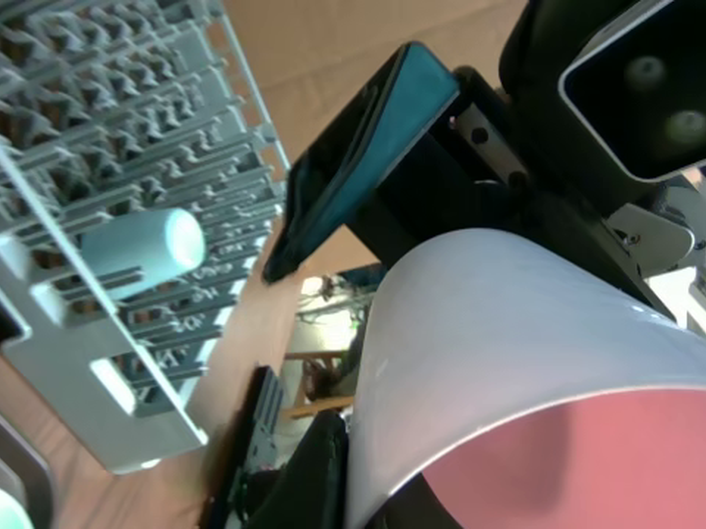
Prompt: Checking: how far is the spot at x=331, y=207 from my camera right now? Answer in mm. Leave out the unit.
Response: 138

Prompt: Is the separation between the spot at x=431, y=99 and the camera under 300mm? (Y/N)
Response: Y

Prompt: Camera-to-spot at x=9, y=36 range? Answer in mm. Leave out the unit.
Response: 398

